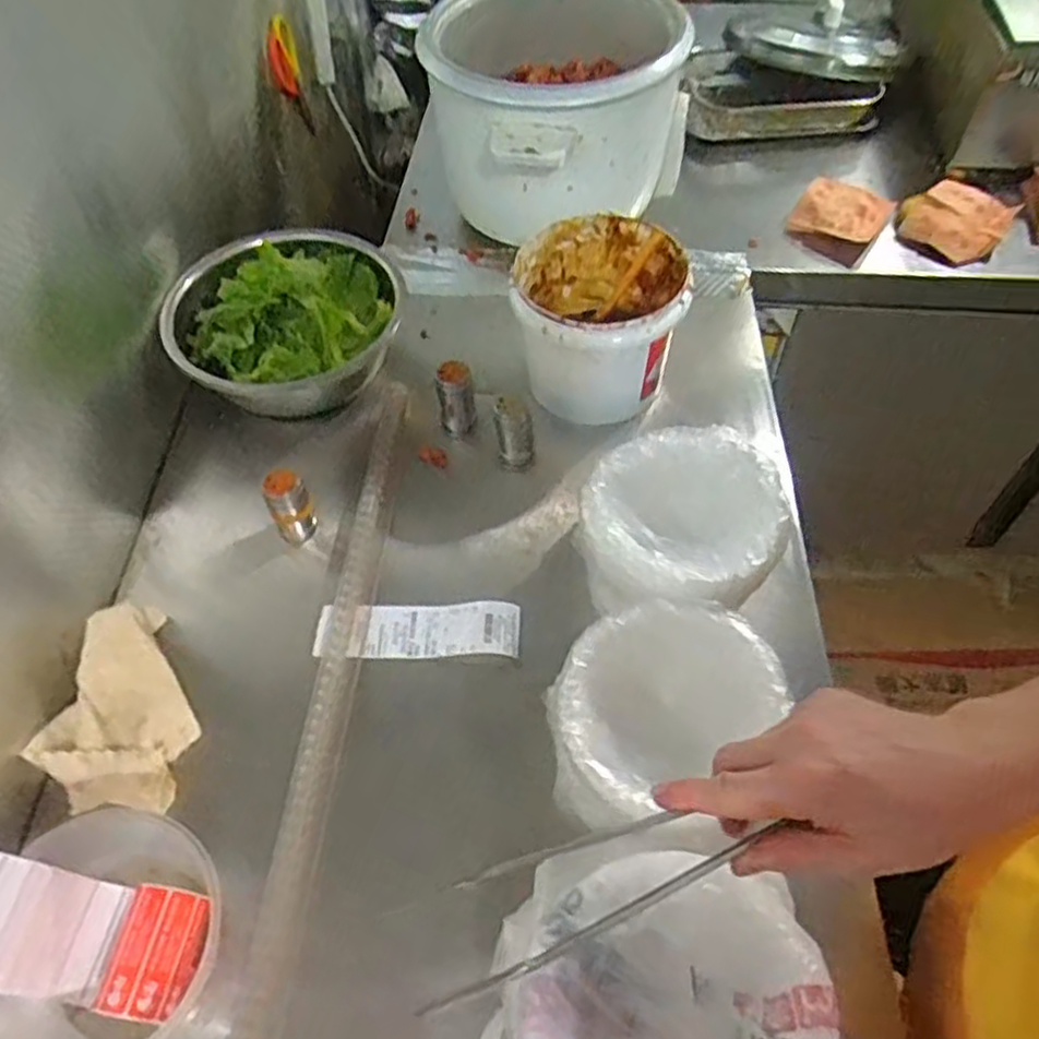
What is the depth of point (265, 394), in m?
0.89
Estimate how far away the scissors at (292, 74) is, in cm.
112.1
